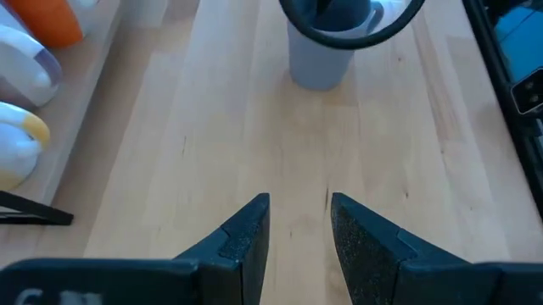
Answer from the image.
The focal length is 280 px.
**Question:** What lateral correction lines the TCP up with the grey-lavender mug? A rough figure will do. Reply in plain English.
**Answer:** Just about 4 centimeters to the right.

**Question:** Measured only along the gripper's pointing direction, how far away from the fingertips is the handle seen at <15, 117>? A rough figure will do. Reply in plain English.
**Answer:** About 10 centimeters along the axis.

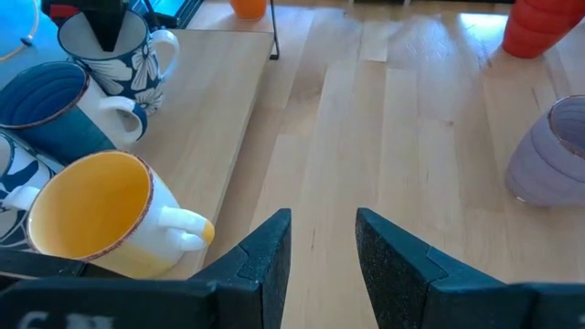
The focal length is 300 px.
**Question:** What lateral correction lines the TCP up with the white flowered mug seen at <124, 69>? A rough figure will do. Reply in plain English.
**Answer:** Just about 19 centimeters to the left.

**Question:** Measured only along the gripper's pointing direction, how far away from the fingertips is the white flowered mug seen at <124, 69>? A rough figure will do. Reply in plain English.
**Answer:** About 23 centimeters along the axis.

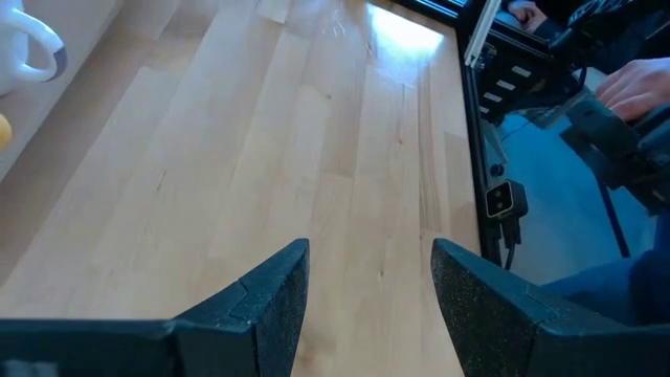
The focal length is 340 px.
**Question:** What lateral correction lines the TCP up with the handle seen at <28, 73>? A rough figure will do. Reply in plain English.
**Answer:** Just about 26 centimeters to the left.

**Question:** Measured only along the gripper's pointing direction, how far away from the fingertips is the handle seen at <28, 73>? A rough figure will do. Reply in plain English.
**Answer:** About 19 centimeters along the axis.

